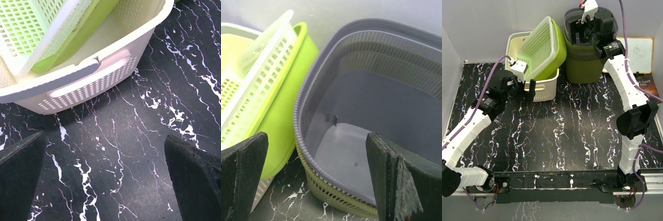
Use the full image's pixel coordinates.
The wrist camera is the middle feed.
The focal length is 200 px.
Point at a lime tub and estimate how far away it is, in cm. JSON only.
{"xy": [284, 110], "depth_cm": 25.7}
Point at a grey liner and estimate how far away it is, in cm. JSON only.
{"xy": [408, 92], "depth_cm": 37.6}
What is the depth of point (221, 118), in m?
0.21
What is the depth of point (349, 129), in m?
0.55
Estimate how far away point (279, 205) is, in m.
0.46
